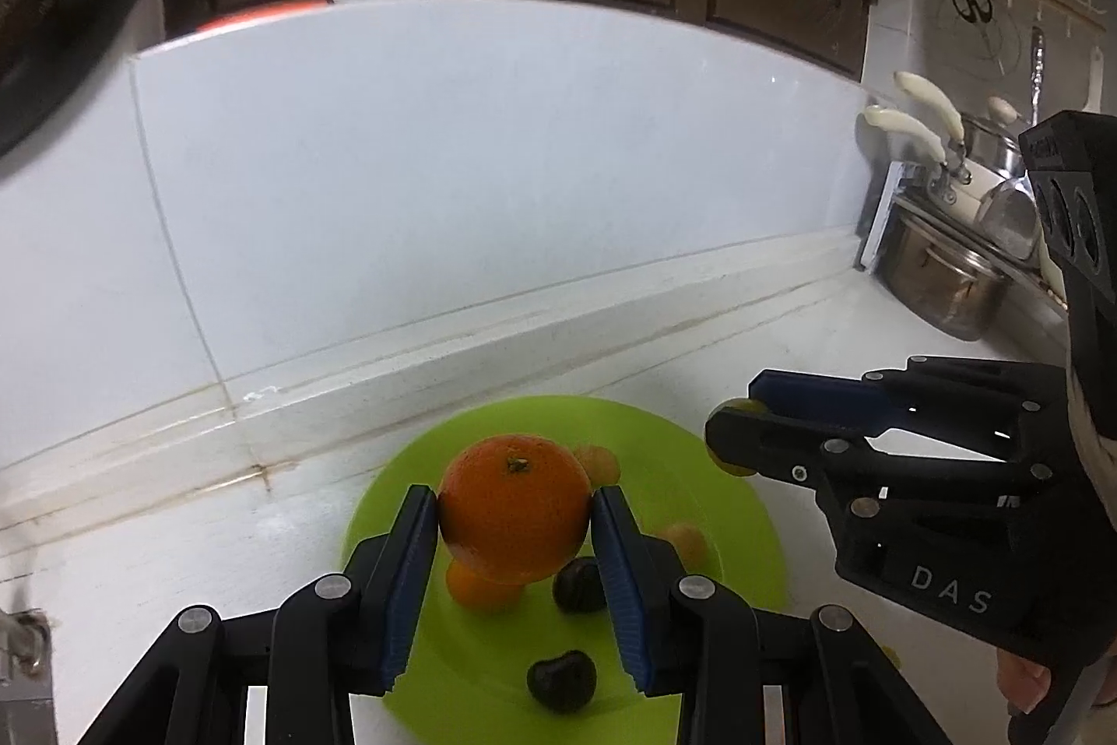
Q1. Would you say the large orange located at (512, 502) is narrower than 5.2 cm?
A1. yes

Q2. Tell me whether the large orange located at (512, 502) has to head closer to the camera or farther from the camera to reach the green plate located at (461, 696).
A2. farther

Q3. In the frame, which way do you look from the green plate located at (461, 696) to find the large orange located at (512, 502): down or up?
A3. up

